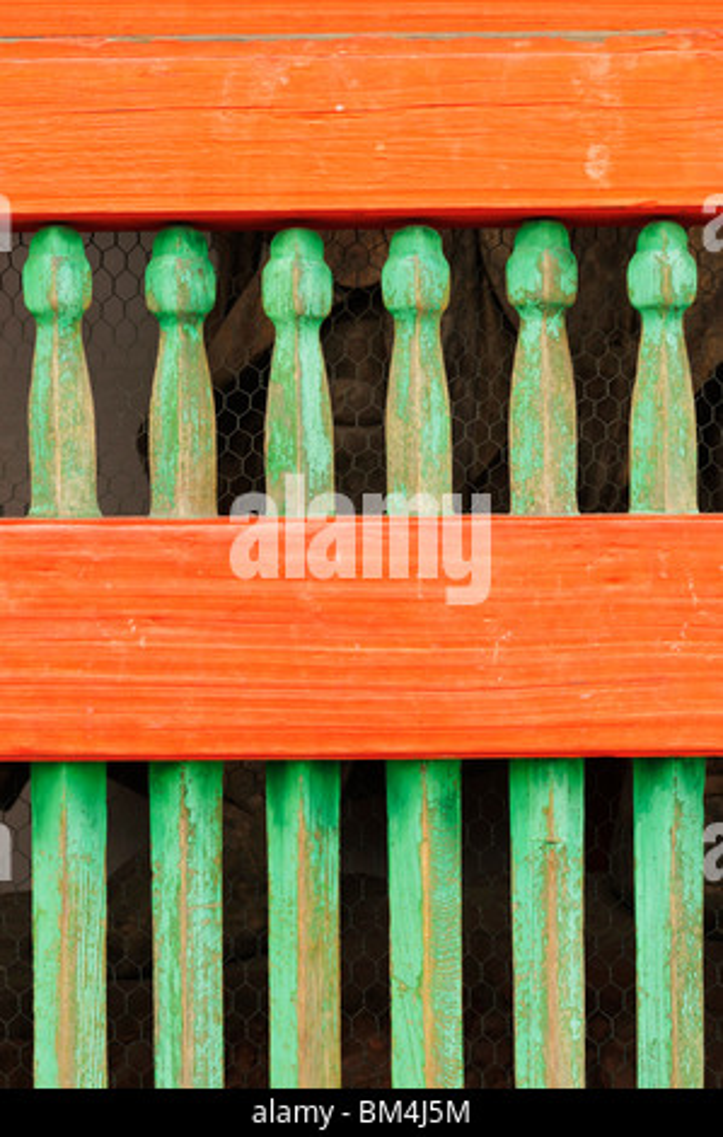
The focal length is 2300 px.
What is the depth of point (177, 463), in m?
1.559
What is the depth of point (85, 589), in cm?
151.5
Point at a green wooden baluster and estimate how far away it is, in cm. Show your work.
Position in the image: (545, 780)
Edge pixels: (545, 221), (552, 1084)
Size in pixels = sqrt((552 - 545)^2 + (1084 - 221)^2) = 863 px
Physical size ≈ 58.4 cm
Depth = focal length * physical size / size in pixels = 2300 * 58.4 / 863 = 155.6 cm
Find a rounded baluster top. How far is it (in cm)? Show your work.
Position in the image: (56, 274)
Edge pixels: (54, 226), (59, 318)
Size in pixels = sqrt((59 - 54)^2 + (318 - 226)^2) = 92 px
Physical size ≈ 6.2 cm
Depth = focal length * physical size / size in pixels = 2300 * 6.2 / 92 = 155.0 cm
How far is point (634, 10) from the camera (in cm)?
154.0
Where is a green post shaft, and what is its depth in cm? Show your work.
Position in the image: (66, 785)
Edge pixels: (59, 233), (73, 1082)
Size in pixels = sqrt((73 - 59)^2 + (1082 - 233)^2) = 849 px
Physical size ≈ 57.5 cm
Depth = focal length * physical size / size in pixels = 2300 * 57.5 / 849 = 155.8 cm
